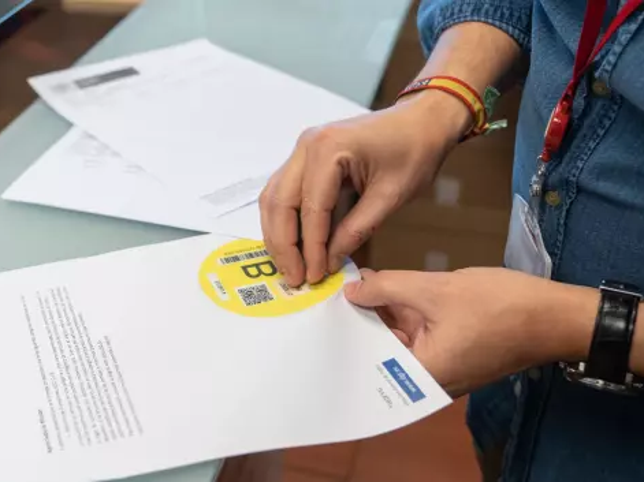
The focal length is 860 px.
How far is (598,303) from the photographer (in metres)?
0.54

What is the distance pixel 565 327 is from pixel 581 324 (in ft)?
0.03

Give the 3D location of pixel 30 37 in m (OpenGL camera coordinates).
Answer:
(-0.38, 0.27, -1.11)

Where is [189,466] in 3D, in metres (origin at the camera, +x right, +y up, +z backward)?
(-0.07, -0.13, -0.48)

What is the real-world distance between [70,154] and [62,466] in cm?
38

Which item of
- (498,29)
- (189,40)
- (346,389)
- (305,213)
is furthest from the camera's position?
(189,40)

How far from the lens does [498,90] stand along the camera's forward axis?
0.77 meters

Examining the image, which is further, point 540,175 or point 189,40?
point 189,40

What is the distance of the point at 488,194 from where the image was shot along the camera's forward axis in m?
1.56

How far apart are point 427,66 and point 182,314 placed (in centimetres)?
33

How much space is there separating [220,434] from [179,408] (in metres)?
0.03

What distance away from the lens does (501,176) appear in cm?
154

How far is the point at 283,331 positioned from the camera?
1.84 ft

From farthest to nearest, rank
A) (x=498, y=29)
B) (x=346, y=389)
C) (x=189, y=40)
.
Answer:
(x=189, y=40) → (x=498, y=29) → (x=346, y=389)

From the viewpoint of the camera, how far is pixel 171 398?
501mm

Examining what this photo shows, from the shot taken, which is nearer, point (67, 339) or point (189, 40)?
point (67, 339)

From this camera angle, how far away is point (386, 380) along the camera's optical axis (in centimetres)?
52

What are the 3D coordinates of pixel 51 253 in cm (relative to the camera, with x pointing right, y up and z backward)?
(-21, -1, -65)

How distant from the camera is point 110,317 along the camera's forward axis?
57 centimetres

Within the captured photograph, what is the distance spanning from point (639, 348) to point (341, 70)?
20.1 inches

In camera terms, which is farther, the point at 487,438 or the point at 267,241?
the point at 487,438

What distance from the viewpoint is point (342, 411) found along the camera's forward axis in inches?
19.5

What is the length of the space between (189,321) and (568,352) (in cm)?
25
